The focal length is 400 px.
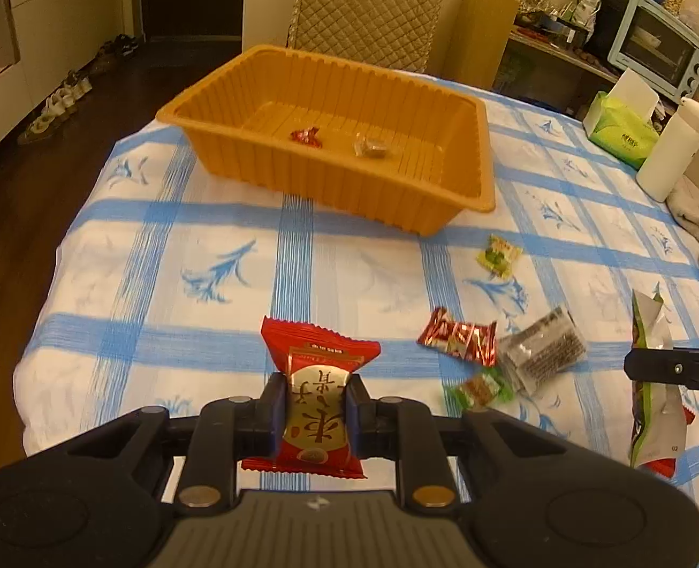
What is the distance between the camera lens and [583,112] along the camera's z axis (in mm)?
1201

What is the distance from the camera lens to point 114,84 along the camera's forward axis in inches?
75.15

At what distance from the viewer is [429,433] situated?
0.086 meters

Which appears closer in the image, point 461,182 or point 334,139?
point 461,182

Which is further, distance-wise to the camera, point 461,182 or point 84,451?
point 461,182

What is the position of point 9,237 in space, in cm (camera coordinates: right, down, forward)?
(-130.2, -18.1, 111.6)

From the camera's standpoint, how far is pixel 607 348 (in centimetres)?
29.4

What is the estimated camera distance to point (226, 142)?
0.290 metres

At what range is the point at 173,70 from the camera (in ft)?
6.833

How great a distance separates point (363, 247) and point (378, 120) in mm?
196

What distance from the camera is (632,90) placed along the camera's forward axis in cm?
50.2

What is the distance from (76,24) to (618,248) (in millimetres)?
2742

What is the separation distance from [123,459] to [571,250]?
41.3 centimetres

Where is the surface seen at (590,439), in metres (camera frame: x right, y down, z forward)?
(0.179, 0.113, 0.239)

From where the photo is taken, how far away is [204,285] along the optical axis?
0.866ft

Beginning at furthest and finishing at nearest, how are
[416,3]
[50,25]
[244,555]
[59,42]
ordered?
[59,42] → [50,25] → [416,3] → [244,555]

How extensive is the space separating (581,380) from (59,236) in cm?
154.9
